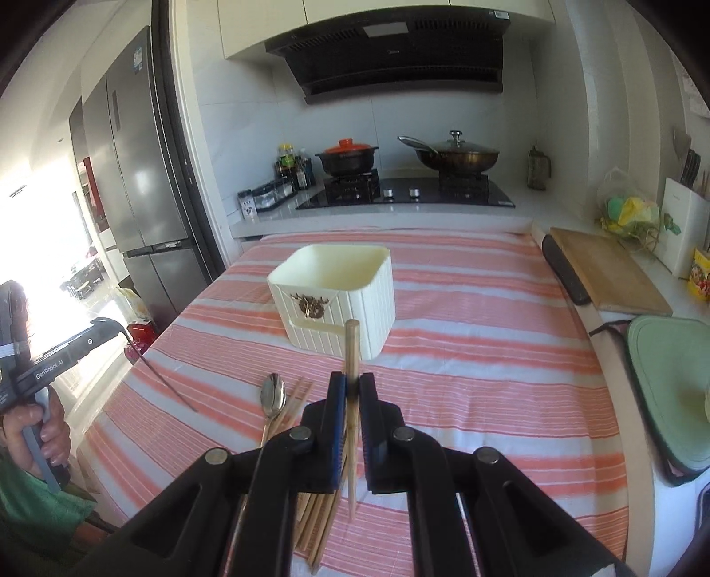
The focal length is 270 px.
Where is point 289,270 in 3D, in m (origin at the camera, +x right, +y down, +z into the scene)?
(-0.099, -0.058, 0.430)

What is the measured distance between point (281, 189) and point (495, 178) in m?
0.978

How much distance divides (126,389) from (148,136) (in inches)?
37.86

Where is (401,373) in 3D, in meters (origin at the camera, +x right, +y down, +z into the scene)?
(0.071, 0.092, 0.367)

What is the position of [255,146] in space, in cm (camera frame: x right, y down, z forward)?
(-42.0, -70.9, 100.4)

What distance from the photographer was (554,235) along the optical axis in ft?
1.629

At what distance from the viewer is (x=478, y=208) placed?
0.711 m

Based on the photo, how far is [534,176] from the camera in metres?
0.883

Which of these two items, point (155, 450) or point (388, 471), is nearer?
point (388, 471)

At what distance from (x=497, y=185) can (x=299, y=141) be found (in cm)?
97.8

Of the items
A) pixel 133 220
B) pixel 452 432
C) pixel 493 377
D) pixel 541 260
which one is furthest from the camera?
pixel 133 220

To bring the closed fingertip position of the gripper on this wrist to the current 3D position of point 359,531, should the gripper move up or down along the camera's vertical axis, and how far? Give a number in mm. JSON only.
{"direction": "down", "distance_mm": 188}

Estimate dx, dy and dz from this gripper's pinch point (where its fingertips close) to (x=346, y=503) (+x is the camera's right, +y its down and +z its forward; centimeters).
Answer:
(-0.5, 17.1, 10.4)

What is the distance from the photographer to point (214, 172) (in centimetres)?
81.1

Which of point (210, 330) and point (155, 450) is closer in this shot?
point (155, 450)

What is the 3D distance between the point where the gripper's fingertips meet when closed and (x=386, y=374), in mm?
252

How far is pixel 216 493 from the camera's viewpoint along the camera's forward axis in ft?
0.157

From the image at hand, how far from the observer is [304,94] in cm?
104.2

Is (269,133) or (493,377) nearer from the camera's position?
(493,377)

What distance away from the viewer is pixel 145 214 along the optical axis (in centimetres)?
95.6

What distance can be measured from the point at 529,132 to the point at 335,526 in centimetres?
145.6

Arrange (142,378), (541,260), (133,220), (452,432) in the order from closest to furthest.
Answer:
(452,432)
(142,378)
(541,260)
(133,220)

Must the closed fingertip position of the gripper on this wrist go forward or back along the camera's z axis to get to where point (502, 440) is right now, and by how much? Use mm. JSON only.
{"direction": "forward", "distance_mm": 125}

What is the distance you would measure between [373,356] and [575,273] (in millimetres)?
415

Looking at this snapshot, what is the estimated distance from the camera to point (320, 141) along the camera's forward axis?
1.185 meters

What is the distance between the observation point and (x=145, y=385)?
0.401 meters

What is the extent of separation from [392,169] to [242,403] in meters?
1.206
